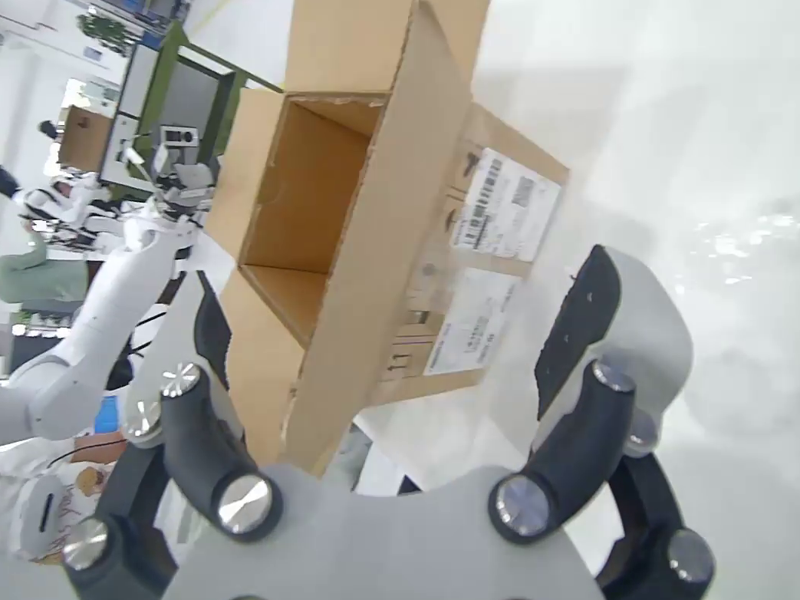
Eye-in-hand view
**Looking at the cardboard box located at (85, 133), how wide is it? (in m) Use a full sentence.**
The breadth of the cardboard box located at (85, 133) is about 0.20 m.

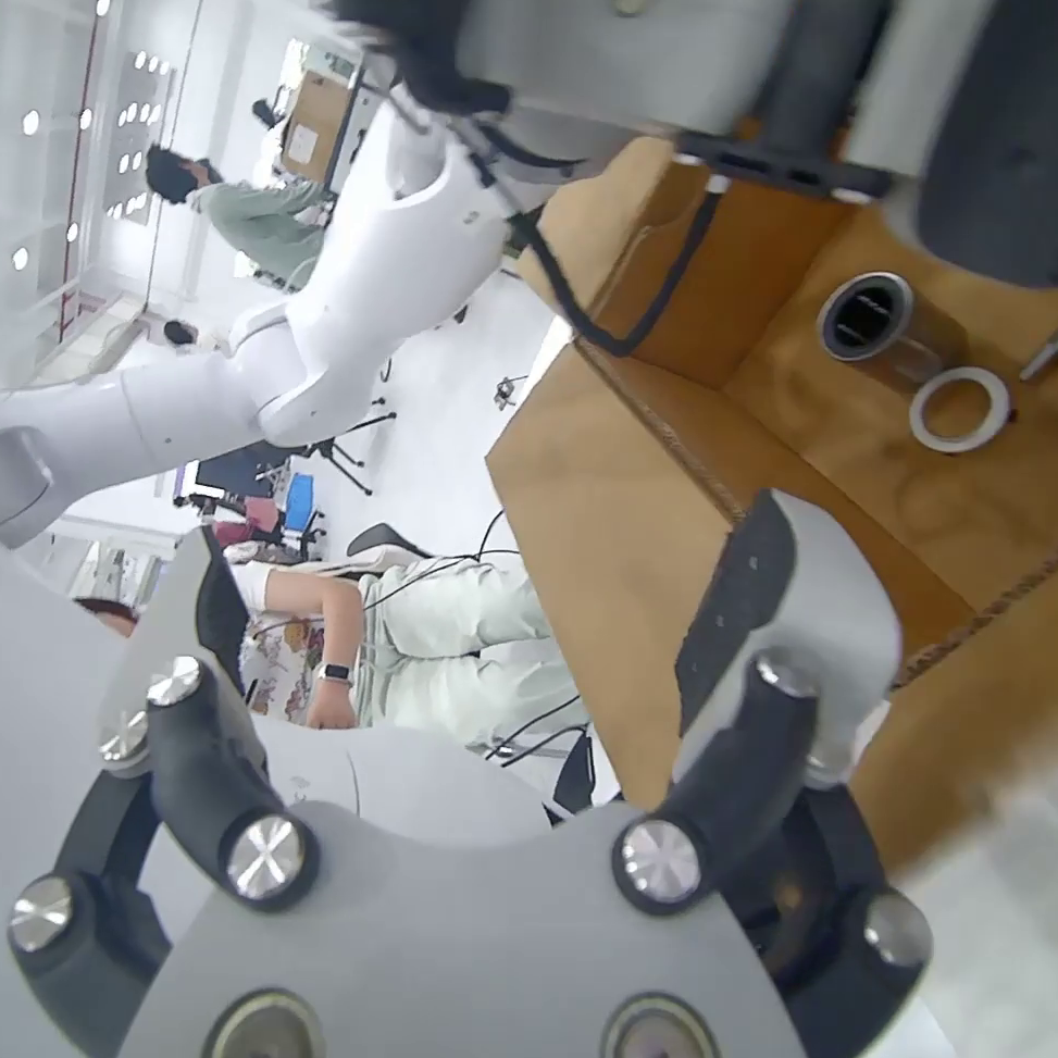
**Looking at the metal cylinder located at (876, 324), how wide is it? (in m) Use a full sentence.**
The breadth of the metal cylinder located at (876, 324) is about 0.05 m.

